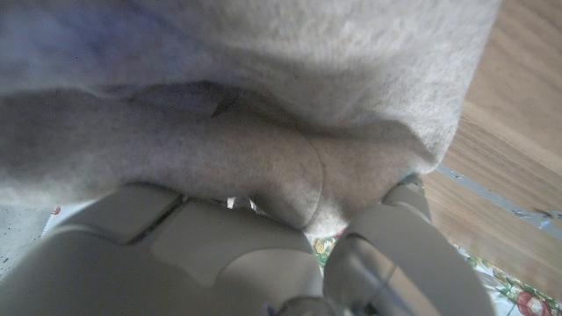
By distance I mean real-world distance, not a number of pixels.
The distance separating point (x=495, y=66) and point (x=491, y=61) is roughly 4 millimetres.
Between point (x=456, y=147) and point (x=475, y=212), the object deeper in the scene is point (x=475, y=212).
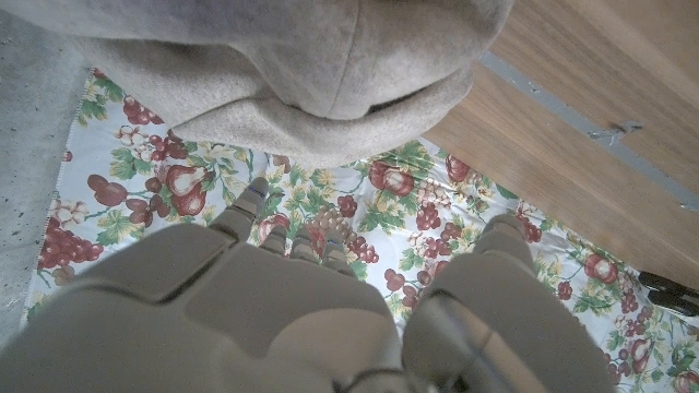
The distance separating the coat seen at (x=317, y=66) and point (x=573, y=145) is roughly 322 millimetres.
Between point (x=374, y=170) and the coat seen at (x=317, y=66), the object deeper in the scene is point (x=374, y=170).
